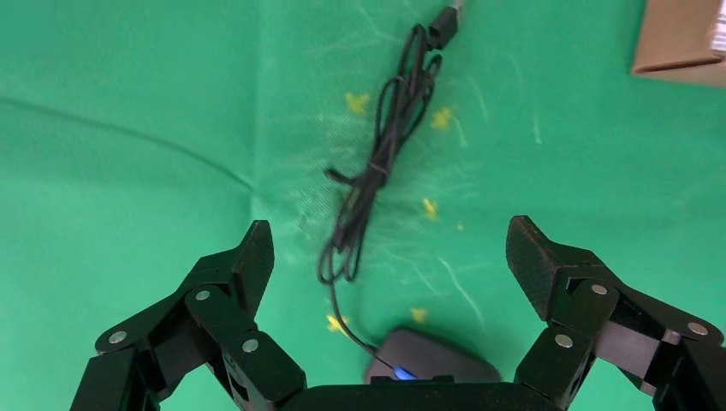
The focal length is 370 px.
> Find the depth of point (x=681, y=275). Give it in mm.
The camera sees point (x=681, y=275) at a depth of 324 mm.
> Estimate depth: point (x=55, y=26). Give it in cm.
From where the picture was taken, point (x=55, y=26) is about 19.8 cm away.
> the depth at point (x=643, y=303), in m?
The estimated depth of point (x=643, y=303) from the camera is 0.097 m.
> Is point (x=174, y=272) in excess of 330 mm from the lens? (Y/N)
N
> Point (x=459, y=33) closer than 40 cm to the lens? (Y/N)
Y
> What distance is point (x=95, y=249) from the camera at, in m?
From where the picture was taken, point (x=95, y=249) is about 0.225 m away.
